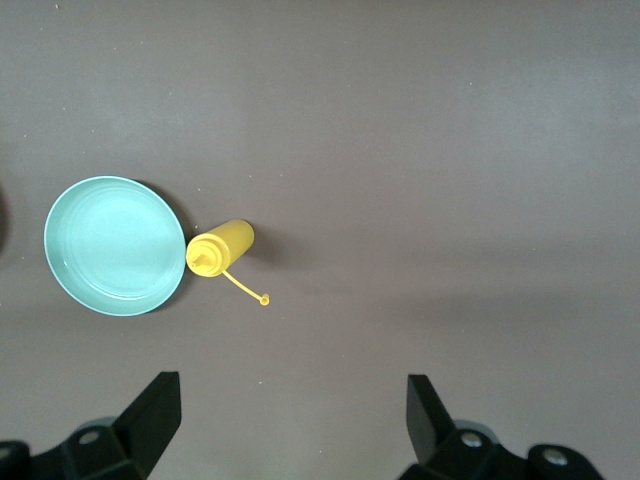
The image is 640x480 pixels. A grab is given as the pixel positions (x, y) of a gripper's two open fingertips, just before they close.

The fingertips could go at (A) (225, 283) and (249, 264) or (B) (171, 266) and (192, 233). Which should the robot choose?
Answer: A

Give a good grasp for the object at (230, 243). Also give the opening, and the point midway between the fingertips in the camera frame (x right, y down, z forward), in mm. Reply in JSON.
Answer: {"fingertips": [[190, 237], [224, 286]], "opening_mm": 64, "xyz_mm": [-124, 22, 418]}

